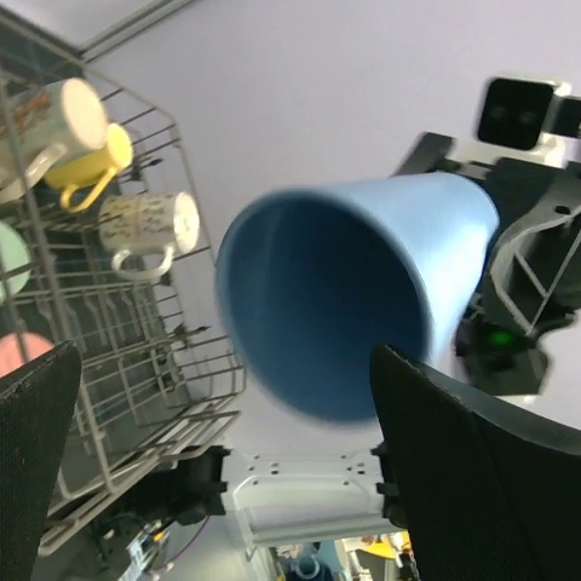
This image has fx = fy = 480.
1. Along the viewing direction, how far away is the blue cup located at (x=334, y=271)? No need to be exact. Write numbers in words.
nineteen centimetres
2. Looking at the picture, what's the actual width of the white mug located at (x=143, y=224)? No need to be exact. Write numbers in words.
fourteen centimetres
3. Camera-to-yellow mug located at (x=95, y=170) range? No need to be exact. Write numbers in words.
sixty-one centimetres
